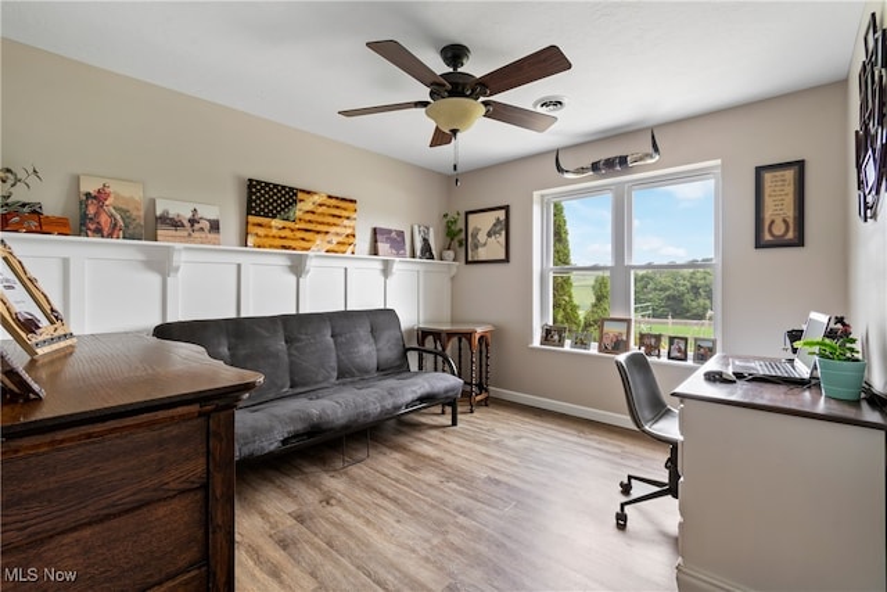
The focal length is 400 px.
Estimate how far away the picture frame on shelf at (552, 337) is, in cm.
398.4
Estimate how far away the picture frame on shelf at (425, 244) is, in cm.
446.1
